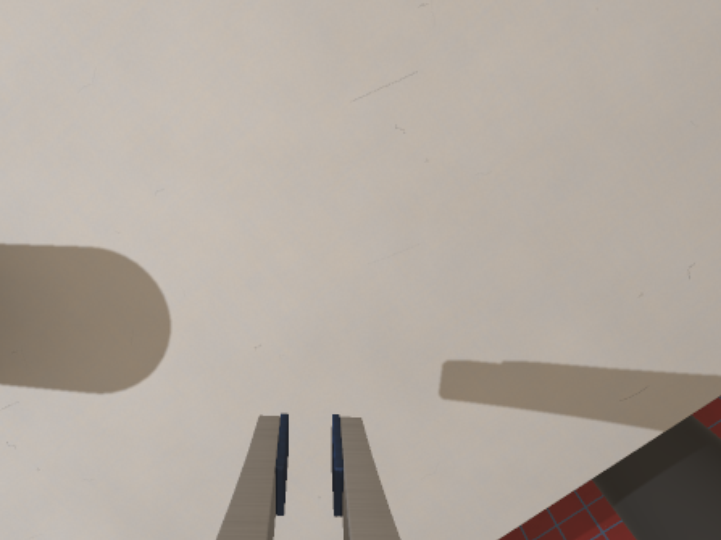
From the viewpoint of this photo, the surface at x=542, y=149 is 16.3 centimeters away.
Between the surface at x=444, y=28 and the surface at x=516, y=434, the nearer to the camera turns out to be the surface at x=444, y=28.
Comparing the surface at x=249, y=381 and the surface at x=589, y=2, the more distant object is the surface at x=249, y=381.
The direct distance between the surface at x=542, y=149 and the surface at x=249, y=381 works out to 11.2 centimeters.
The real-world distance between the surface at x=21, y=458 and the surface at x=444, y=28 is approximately 18.7 centimeters.
